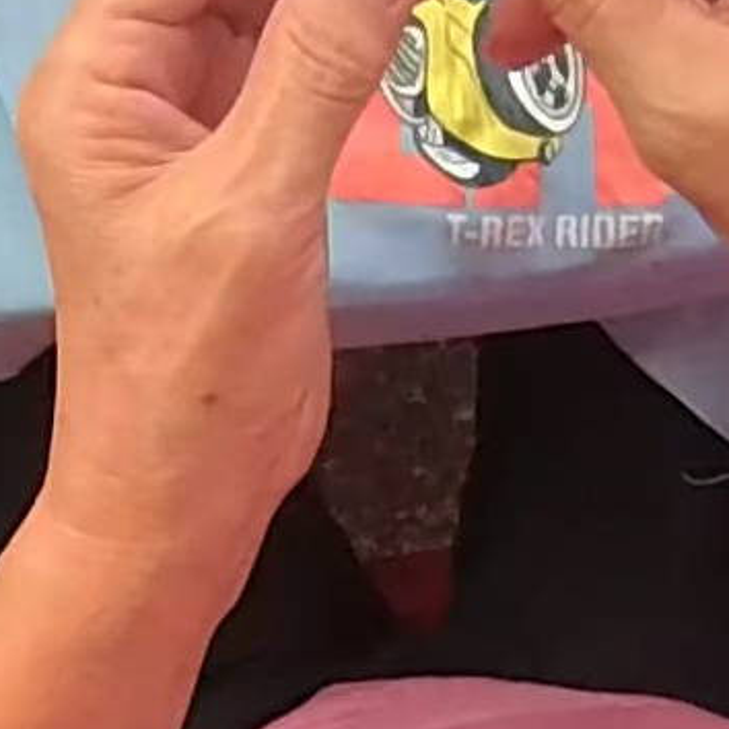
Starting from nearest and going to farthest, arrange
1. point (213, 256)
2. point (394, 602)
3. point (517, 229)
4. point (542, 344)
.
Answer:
point (213, 256)
point (517, 229)
point (542, 344)
point (394, 602)

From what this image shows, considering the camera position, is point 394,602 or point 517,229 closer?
point 517,229

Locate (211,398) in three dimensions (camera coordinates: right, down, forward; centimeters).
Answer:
(-2.7, 0.6, 21.6)

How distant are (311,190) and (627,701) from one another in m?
0.250

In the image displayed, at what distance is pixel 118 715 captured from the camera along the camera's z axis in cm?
25.6

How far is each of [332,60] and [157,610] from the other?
111 millimetres

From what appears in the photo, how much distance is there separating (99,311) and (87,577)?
0.171 ft

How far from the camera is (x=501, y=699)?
0.406 metres

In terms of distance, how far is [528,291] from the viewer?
0.336m

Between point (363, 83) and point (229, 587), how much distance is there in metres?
0.112

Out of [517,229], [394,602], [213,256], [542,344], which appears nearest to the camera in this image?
[213,256]

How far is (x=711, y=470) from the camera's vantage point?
1.289ft

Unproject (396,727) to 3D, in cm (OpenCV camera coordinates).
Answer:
(0.9, 11.2, 39.6)

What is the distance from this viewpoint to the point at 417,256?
0.322 meters

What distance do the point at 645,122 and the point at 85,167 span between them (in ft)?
0.334

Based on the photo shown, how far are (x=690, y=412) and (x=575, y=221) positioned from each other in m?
0.097

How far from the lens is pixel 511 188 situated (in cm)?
32.0

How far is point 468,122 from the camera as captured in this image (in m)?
0.322

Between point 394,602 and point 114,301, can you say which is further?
point 394,602

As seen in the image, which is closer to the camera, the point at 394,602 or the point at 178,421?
the point at 178,421

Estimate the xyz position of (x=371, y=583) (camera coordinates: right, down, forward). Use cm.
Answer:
(0.2, 9.2, 53.6)

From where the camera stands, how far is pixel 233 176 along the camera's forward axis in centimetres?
20.5

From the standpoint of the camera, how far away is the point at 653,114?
0.220 metres
